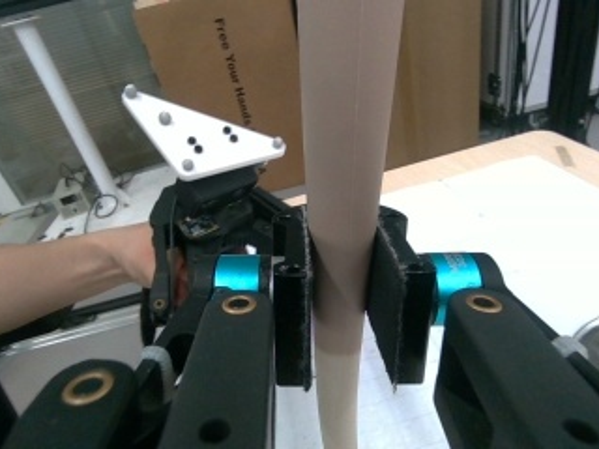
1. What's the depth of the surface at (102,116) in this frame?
It's roughly 2.5 m from the lens.
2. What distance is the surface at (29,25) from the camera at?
It's 1.7 m away.
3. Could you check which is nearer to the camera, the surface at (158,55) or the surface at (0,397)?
The surface at (0,397) is nearer the lens.
